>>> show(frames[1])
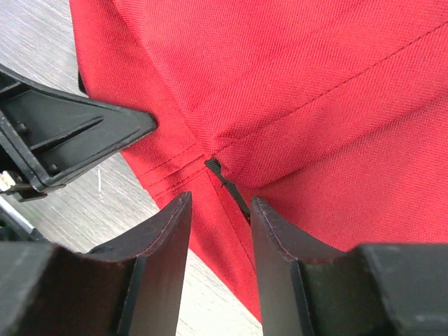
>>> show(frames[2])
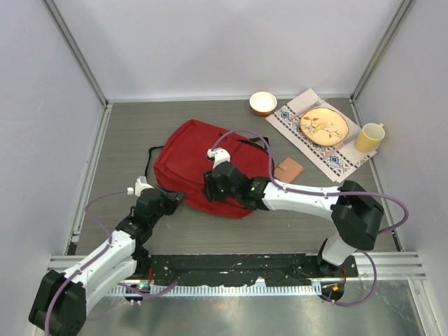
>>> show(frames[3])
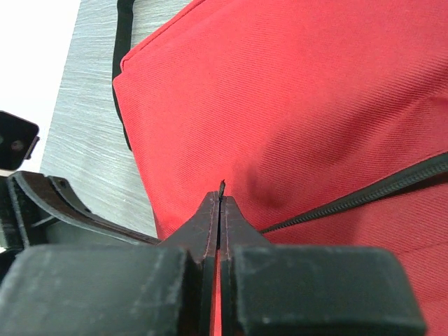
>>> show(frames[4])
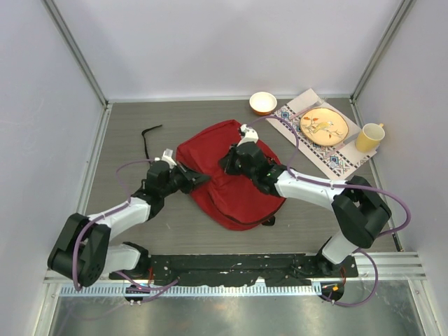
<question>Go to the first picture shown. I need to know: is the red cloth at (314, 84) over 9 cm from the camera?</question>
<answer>Yes</answer>
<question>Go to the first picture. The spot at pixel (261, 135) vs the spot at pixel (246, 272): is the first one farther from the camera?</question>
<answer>No</answer>
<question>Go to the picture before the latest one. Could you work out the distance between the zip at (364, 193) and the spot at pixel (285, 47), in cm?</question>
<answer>9.3 cm</answer>
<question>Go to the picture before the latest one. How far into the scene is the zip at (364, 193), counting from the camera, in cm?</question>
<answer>13.7 cm</answer>
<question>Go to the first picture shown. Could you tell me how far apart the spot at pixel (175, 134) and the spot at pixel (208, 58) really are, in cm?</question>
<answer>7.2 cm</answer>
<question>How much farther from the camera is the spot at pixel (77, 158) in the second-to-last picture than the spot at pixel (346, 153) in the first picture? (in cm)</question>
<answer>32.2 cm</answer>
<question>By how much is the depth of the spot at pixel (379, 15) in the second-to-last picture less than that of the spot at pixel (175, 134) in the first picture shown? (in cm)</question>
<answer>6.3 cm</answer>
